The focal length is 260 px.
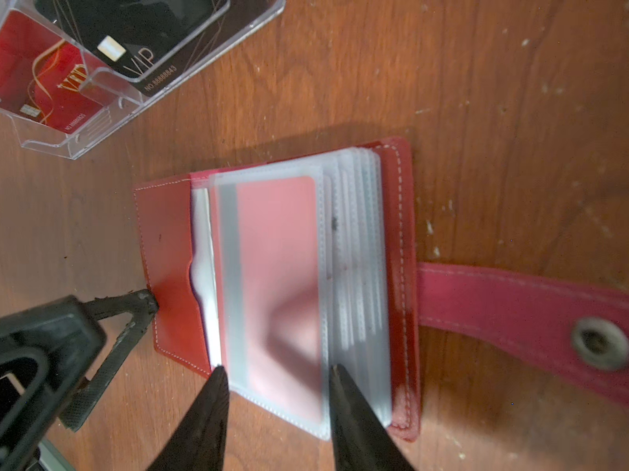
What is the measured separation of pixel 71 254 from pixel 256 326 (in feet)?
0.708

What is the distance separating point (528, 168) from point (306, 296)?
0.076 m

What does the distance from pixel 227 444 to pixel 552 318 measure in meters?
0.166

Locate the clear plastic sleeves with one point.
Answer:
(361, 252)

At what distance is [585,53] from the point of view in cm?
8.1

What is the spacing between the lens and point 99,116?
0.522 feet

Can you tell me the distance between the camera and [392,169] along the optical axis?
3.79 inches

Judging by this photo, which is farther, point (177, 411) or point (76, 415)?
point (177, 411)

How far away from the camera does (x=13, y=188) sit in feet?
0.790

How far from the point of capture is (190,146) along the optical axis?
0.448 ft

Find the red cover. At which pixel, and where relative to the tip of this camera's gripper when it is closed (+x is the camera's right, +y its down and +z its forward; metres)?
(168, 261), offset (-0.069, -0.035, 0.047)

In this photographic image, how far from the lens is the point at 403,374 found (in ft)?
0.339

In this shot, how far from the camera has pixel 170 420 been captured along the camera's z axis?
173mm

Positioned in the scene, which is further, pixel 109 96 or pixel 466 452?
pixel 109 96

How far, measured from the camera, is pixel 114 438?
0.688 ft

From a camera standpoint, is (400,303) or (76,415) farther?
(76,415)

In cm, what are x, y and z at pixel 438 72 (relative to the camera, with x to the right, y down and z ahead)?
(4.0, -5.1, 9.3)

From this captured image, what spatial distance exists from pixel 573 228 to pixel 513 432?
0.211 ft

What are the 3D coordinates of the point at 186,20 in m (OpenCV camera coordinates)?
(-0.055, -0.087, 0.106)
